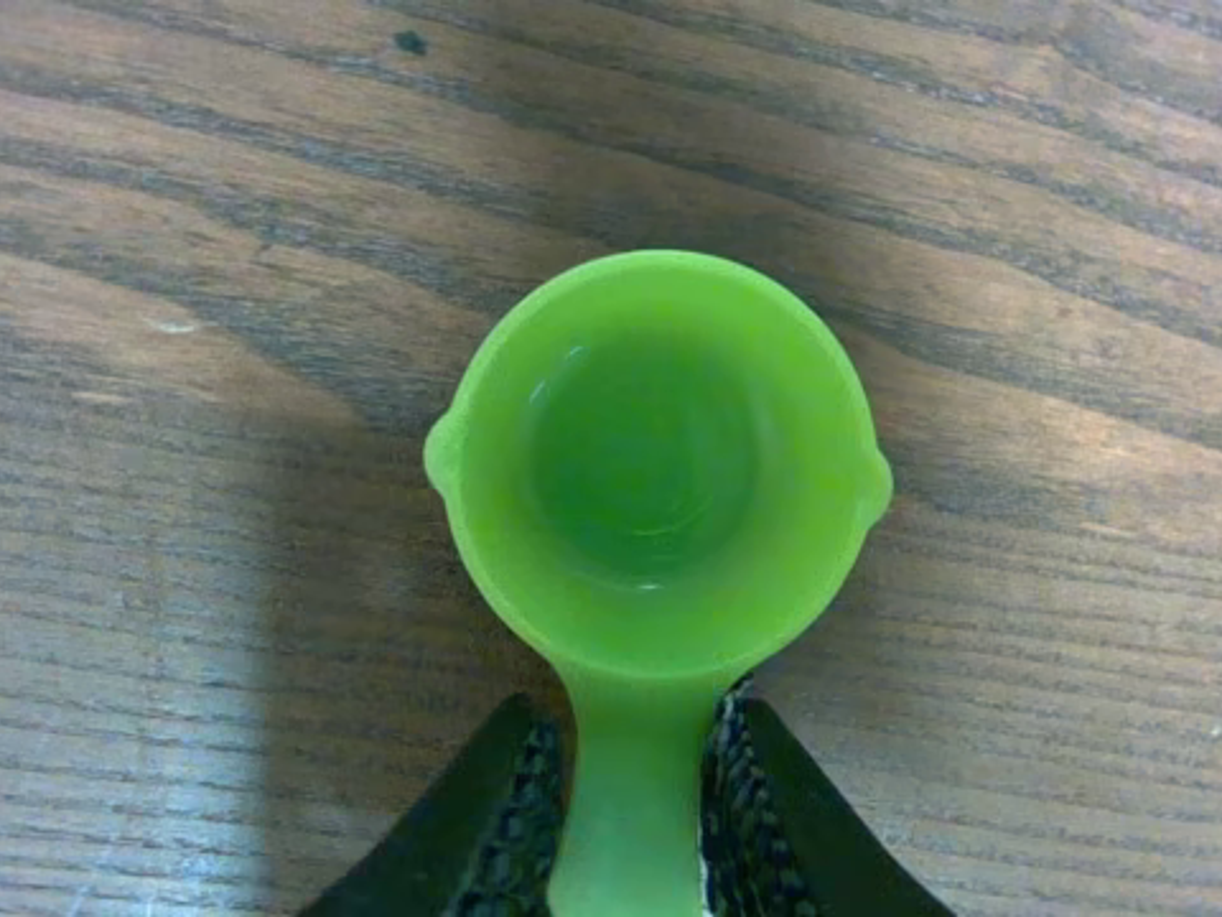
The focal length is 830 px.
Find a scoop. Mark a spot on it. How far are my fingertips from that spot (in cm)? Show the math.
Where the fingertips would meet: pixel (629, 752), depth: about 9.5 cm
Scoop: pixel (663, 472), depth: about 9.7 cm
Forward = object depth - fingertip depth = 9.7 - 9.5 = 0.2 cm
Right of the fingertips: about 0.4 cm
Down from the fingertips: about -3.2 cm
Straight-line distance = sqrt(forward^2 + right^2 + down^2) = sqrt(0.2^2 + 0.4^2 + (-3.2)^2) = 3.2 cm
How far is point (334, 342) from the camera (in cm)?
10.7
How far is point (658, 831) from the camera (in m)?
0.085
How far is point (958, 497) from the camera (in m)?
0.117
